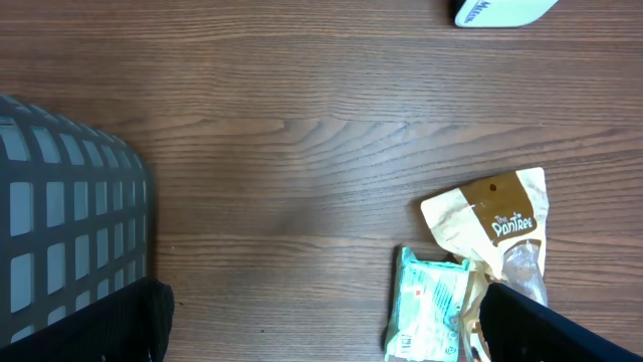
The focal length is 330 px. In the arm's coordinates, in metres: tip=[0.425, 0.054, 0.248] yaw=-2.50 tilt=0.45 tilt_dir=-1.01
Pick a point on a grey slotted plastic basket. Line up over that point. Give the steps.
Grey slotted plastic basket: pixel (76, 182)
Spot straight below the gripper: (311, 212)
Offset right in the image ≈ -0.144 m
Offset up in the image ≈ 0.031 m
Image right, in the arm's axes = (cos(yaw), sin(yaw)) = (cos(-2.50), sin(-2.50)) = (-0.801, -0.598)
Image up, in the arm's axes = (-sin(yaw), cos(yaw)) = (0.598, -0.801)
Move = offset right × image right + offset up × image up = -0.144 × (-0.801, -0.598) + 0.031 × (0.598, -0.801) = (0.134, 0.061) m
New position = tip + move = (0.425, 0.054) + (0.134, 0.061) = (0.559, 0.115) m
Distance to move = √(0.134² + 0.061²) = 0.147 m
Lined up before moving (within 0.02 m)? 0.147 ≥ 0.02, so no
